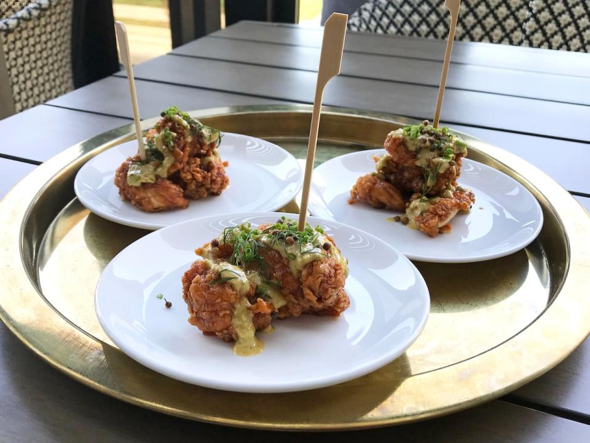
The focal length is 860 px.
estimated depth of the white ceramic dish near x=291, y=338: 43.4 centimetres
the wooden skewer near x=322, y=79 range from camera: 42.2 centimetres
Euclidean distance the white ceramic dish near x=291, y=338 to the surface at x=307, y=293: 2.4 centimetres
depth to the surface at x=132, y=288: 45.8 centimetres
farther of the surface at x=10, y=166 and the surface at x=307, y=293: The surface at x=10, y=166
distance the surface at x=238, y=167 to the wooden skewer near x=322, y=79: 22.5 centimetres
